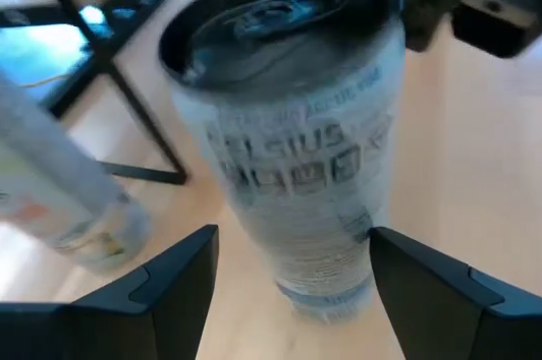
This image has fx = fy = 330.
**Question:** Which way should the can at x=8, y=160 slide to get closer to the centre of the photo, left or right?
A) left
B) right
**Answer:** B

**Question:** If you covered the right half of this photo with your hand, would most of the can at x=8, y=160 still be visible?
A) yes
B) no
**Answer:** A

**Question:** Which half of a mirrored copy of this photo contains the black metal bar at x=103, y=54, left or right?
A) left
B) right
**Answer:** B

